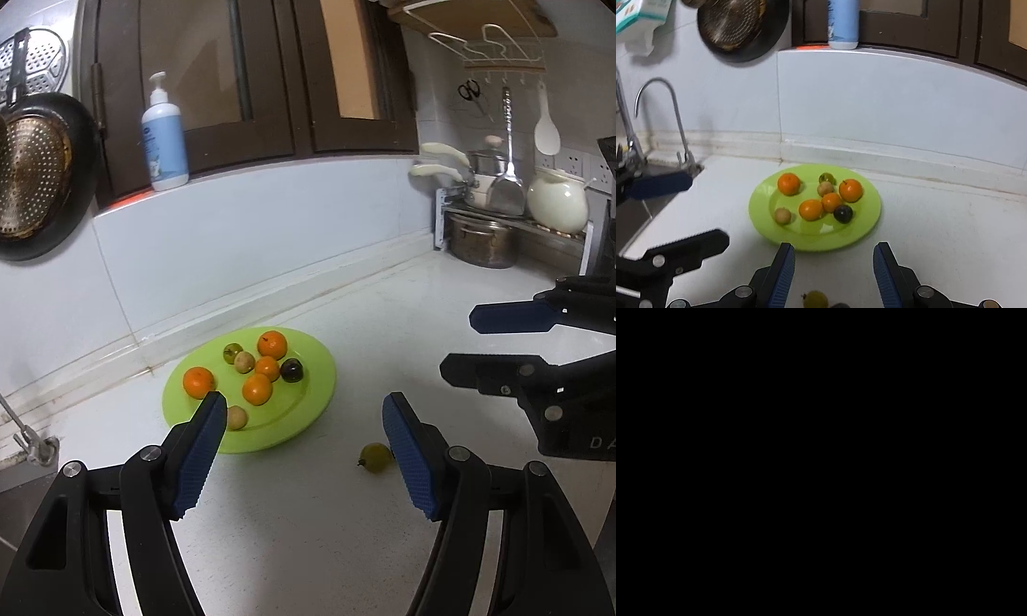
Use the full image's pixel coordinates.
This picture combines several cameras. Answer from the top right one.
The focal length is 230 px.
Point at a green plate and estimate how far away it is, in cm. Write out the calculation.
Position in the image: (868, 220)
Edges: (748, 208), (881, 208)
Span in pixels = 881 - 748 = 133 px
Actual span ≈ 21.6 cm
Distance = focal length * actual span / span in pixels = 230 * 21.6 / 133 = 37.4 cm
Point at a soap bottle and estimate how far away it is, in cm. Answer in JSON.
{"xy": [844, 12], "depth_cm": 32.9}
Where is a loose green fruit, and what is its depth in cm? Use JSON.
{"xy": [816, 301], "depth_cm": 22.9}
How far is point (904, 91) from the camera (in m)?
0.39
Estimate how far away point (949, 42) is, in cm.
36.3
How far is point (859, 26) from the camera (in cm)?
38.9
